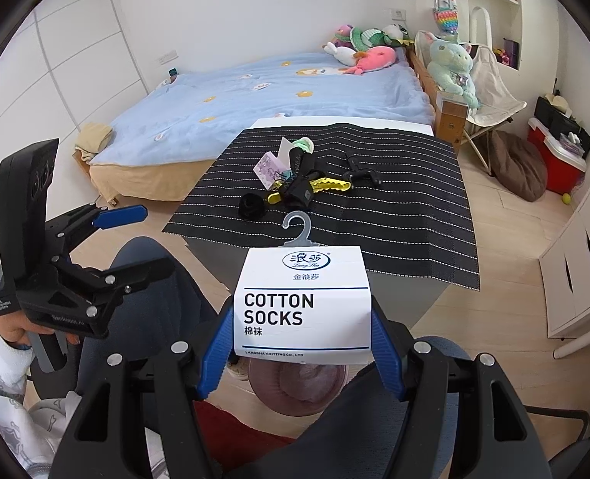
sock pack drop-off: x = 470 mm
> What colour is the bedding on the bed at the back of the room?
The bedding is light blue.
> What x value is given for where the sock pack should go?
The drop-off x value given is 470 mm.
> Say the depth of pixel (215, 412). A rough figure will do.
about 0.30 metres
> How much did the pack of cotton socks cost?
Can't tell from the photo.
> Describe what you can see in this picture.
Your gripper is around a white pack labelled cotton socks, in front of a table with a black striped cloth, with a bed and plush toys behind it and another gripper on the left.
